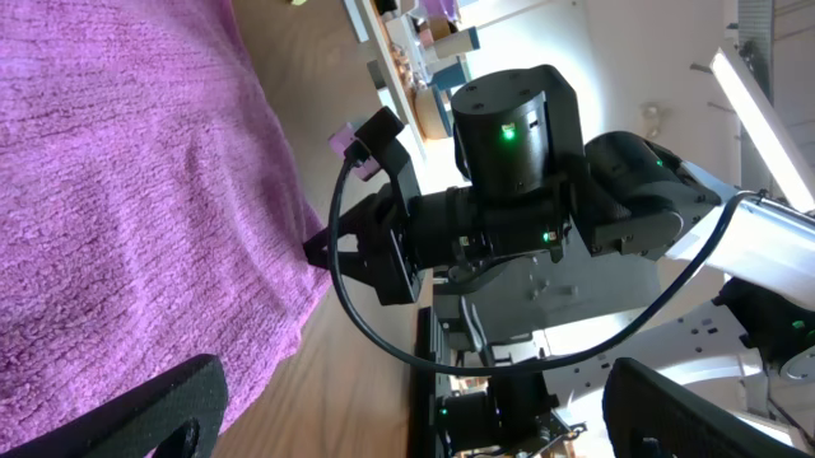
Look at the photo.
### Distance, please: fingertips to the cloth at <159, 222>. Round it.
Around 17 centimeters.

